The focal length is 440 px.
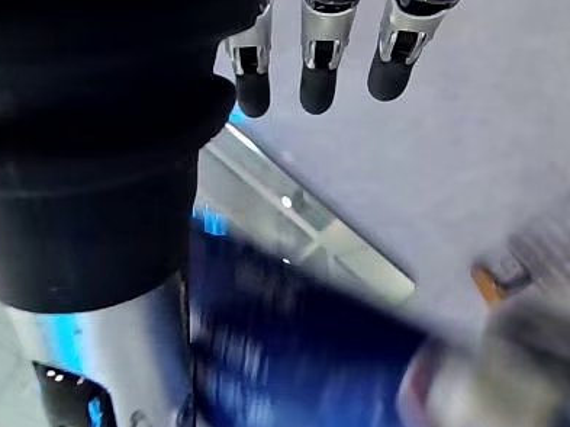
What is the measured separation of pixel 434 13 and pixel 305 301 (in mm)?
85

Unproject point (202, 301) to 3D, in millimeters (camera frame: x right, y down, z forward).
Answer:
(-18, 19, 96)

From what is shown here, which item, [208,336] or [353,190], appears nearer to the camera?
[208,336]

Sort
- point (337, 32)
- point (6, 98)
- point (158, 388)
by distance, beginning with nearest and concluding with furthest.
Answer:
1. point (6, 98)
2. point (158, 388)
3. point (337, 32)

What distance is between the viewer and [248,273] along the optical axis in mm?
99

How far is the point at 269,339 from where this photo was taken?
0.090 metres

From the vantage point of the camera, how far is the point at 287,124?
444 millimetres

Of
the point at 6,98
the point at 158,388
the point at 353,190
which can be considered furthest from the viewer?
the point at 353,190

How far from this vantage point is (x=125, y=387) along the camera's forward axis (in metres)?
0.066

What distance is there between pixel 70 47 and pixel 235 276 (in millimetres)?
66

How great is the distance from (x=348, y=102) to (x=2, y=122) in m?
0.413

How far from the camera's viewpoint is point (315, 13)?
5.56 inches

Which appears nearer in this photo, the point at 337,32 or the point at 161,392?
the point at 161,392

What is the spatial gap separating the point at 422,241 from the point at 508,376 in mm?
440

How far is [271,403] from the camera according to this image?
8.8 centimetres

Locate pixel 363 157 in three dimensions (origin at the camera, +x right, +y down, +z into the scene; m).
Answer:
(0.082, -0.059, 0.462)

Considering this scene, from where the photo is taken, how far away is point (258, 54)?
0.151 meters

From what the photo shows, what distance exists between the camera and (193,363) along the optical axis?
0.089 meters

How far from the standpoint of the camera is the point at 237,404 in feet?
0.293

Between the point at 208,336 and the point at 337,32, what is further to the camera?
the point at 337,32

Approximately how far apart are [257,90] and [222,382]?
0.111 meters

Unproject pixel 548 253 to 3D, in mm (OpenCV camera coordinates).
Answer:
(296, 44, 514)
